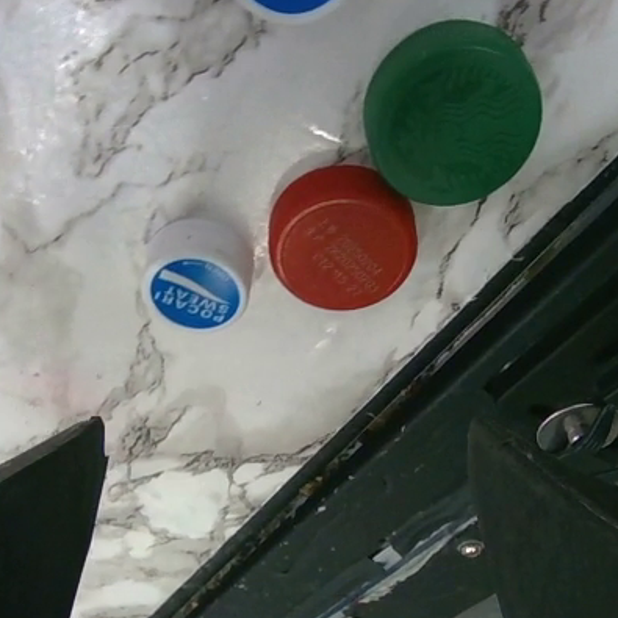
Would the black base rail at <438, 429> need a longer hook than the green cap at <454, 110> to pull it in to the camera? yes
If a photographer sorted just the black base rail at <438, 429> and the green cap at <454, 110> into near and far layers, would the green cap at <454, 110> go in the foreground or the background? the foreground
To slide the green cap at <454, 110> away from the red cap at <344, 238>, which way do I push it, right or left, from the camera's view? right
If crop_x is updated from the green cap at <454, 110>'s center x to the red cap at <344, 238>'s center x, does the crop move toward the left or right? left
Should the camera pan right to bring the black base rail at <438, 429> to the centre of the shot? yes
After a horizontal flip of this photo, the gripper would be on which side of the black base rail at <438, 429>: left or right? right
